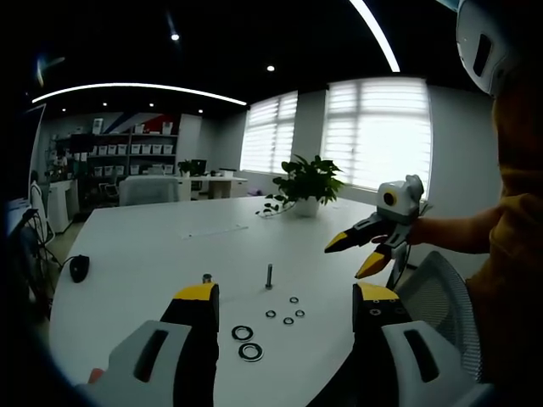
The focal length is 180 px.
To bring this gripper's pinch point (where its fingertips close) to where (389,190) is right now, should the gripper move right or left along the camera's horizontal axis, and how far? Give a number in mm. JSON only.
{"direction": "right", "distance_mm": 176}

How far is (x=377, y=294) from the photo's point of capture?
85 millimetres

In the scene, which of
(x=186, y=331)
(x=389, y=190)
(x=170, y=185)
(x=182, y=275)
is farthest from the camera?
(x=170, y=185)

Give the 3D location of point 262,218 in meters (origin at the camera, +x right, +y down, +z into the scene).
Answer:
(-0.095, 0.052, 0.935)

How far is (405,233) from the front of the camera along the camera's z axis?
0.766ft

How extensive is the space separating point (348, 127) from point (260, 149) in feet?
6.64

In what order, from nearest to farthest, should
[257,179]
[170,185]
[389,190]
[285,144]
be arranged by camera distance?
[389,190]
[170,185]
[285,144]
[257,179]

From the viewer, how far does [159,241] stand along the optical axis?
483 mm

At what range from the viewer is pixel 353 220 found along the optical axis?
109.4cm

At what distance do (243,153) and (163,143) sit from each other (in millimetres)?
2153

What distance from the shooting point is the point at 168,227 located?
0.61 m

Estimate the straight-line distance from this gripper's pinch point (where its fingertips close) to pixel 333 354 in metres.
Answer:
0.20

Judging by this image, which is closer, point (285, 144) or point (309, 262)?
point (309, 262)

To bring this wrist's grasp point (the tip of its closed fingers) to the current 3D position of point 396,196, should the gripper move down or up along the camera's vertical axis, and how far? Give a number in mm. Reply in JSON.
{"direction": "up", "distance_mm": 78}

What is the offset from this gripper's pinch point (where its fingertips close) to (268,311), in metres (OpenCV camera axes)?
(-0.026, 0.133, 0.178)

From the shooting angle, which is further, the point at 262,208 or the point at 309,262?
the point at 262,208

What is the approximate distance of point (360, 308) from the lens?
78mm

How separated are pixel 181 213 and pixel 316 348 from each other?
858mm

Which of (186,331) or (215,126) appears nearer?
(186,331)

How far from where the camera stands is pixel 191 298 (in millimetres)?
85

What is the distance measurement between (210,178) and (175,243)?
2.35 m

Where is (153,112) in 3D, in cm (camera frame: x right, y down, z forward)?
(-327.4, -246.9, 323.8)

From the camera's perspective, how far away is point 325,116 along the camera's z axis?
255.3 centimetres

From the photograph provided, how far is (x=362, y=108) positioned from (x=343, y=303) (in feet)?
8.78

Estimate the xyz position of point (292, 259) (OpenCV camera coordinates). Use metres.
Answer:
(0.034, 0.152, 0.515)

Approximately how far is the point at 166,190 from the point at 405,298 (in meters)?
1.39

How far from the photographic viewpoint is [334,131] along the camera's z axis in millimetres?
2500
